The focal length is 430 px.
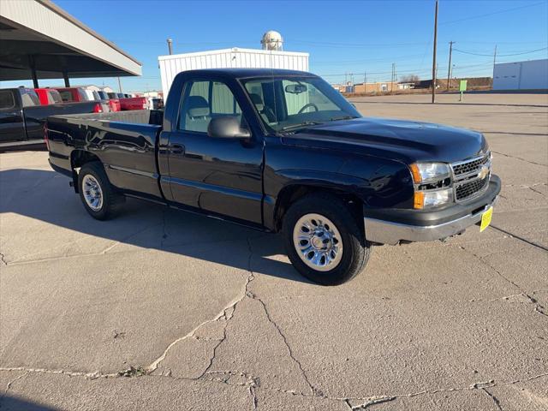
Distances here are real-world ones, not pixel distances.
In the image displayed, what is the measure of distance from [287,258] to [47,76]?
160 feet

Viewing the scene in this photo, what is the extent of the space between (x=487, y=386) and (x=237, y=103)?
124 inches

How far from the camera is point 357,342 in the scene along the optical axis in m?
3.09

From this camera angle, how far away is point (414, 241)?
11.0 ft

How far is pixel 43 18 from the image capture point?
14914 millimetres

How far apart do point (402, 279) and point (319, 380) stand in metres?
1.62

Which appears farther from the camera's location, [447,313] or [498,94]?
[498,94]

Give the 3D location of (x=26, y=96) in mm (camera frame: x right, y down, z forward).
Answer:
(-7065, -3111, 12328)

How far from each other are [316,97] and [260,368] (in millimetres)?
3122

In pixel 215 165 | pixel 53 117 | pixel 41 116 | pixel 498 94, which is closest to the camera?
pixel 215 165

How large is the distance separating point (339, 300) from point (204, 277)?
137 cm

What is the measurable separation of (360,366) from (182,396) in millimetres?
1144

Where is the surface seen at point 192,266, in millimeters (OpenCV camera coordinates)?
(-855, 640, 4523)

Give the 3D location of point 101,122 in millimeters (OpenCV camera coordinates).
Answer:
(-2308, -1117, 5785)

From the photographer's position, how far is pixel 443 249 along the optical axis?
15.1ft

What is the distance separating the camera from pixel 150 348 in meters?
3.12

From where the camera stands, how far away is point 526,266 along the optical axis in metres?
4.17

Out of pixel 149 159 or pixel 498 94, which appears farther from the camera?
pixel 498 94

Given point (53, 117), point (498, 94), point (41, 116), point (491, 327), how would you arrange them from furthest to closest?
point (498, 94) → point (41, 116) → point (53, 117) → point (491, 327)

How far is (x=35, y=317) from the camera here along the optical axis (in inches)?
144

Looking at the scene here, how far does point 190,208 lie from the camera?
494cm

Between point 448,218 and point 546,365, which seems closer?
point 546,365

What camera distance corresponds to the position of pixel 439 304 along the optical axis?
3547 mm
